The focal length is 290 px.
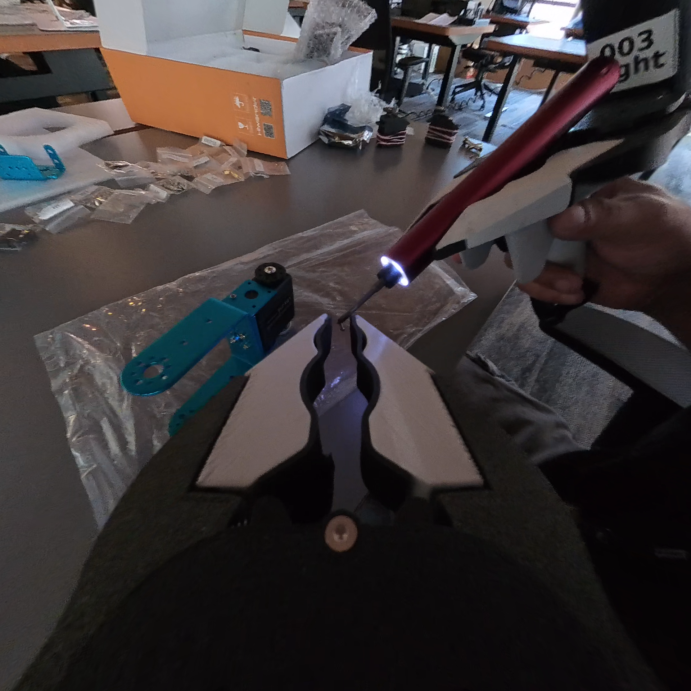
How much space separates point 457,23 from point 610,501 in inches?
111.95

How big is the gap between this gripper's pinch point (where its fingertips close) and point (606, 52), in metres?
0.211

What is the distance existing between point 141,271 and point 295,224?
153 mm

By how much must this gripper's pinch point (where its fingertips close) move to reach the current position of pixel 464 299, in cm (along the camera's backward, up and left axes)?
(-10.5, 2.6, -10.6)

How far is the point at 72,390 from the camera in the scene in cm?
18.1

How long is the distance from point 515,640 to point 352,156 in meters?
0.521

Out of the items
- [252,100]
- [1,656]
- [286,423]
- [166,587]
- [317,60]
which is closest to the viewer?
[166,587]

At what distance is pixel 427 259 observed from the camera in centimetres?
14.7

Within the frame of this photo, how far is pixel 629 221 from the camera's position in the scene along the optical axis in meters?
0.164

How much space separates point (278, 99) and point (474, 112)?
417.5cm

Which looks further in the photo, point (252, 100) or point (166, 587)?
point (252, 100)

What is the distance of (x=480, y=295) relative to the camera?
265 millimetres

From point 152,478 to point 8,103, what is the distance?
1444mm

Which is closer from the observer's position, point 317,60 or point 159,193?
point 159,193

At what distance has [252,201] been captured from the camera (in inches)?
13.44

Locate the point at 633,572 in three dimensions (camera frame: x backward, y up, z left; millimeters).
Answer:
(-162, -127, -161)

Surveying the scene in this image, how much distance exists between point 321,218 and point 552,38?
282.3 centimetres

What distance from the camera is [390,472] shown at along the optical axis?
6.9 cm

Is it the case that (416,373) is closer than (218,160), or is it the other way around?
(416,373)

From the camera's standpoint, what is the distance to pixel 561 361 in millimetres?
1207

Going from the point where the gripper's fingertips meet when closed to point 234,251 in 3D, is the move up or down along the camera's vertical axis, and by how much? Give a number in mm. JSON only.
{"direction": "up", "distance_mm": 76}

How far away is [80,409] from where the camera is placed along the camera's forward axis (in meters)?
0.174

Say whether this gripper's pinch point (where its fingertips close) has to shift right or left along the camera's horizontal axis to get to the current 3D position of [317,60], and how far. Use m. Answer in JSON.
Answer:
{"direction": "left", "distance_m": 0.047}

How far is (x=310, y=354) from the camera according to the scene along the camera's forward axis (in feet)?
0.341

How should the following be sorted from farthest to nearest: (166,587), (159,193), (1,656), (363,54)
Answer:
(363,54), (159,193), (1,656), (166,587)

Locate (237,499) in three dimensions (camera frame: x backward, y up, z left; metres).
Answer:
(-0.060, -0.032, 0.023)

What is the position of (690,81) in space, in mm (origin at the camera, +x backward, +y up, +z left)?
(-157, 143, -187)
